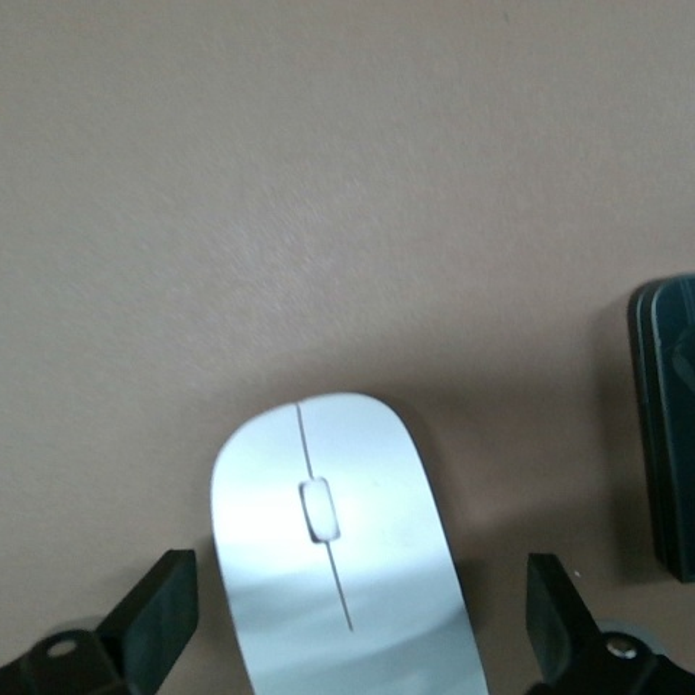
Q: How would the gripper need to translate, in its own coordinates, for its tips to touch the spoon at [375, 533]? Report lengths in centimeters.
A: I'd need a view that shows the spoon, and this one doesn't.
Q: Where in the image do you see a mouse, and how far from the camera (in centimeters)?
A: [342, 558], 13.5 centimetres
